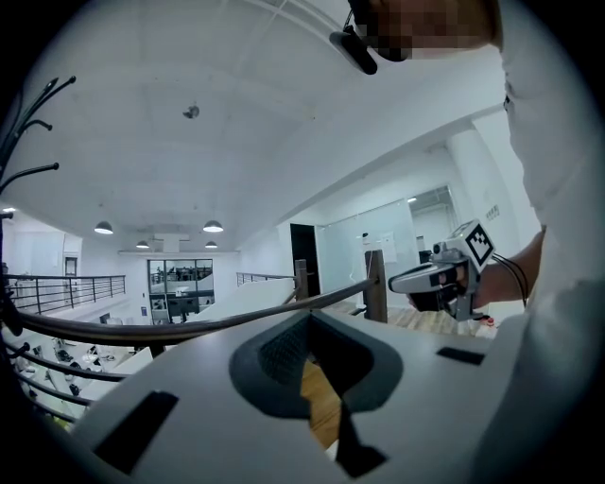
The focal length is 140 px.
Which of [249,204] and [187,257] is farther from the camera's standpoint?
[187,257]

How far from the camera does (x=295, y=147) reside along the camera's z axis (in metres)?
2.43

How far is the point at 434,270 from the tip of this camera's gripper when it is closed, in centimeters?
19.8

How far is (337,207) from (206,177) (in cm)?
373.9

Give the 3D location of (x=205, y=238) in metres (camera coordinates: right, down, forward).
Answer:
(-4.284, -0.183, 5.516)

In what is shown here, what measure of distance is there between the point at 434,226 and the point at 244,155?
21.195 ft

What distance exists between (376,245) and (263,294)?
9.094 feet

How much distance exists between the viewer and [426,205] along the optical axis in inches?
170.52

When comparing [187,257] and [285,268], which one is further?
[187,257]

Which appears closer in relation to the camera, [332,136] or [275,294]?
[332,136]

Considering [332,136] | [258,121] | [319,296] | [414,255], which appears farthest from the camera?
[414,255]

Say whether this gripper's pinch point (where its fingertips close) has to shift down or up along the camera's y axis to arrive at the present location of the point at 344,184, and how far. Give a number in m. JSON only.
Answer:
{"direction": "up", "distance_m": 0.804}

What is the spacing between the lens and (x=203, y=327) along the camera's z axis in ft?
1.43

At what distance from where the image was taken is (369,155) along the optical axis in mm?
1296

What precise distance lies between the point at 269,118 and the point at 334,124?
1.17m

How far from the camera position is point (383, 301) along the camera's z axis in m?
1.30

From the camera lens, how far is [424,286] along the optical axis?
0.17m

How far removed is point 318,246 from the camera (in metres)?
4.34

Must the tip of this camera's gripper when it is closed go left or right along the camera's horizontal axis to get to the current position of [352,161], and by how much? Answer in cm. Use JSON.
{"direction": "right", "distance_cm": 54.3}

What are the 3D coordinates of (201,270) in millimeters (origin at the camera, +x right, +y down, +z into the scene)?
(-4651, 1273, 5649)

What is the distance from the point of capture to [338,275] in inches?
163.13

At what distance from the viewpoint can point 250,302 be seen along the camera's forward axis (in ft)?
6.33

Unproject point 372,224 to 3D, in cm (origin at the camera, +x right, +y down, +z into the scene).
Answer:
(171.6, -46.0, 336.2)

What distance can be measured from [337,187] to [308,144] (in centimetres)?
103.3

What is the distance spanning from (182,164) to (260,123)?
2.04m

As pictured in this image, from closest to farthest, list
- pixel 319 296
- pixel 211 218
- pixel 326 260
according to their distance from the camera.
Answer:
pixel 319 296 < pixel 326 260 < pixel 211 218

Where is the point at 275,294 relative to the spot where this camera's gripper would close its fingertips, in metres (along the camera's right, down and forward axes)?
(-0.467, 0.777, 2.092)
